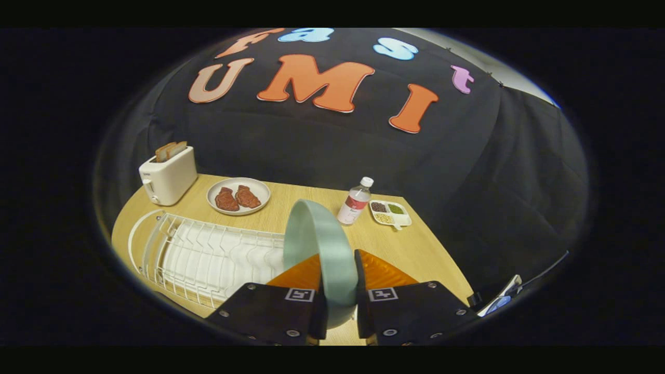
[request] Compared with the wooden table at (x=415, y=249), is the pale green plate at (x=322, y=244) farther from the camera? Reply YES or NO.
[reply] NO
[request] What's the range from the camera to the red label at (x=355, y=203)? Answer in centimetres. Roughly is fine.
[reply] I'd say 42 cm.
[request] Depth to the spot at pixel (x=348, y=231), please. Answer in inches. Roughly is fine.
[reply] 18 in.
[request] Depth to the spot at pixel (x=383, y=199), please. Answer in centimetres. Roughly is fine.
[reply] 68 cm or so.
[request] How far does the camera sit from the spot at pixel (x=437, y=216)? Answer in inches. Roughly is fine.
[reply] 34 in or so.
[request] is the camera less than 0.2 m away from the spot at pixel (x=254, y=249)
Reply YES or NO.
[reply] NO
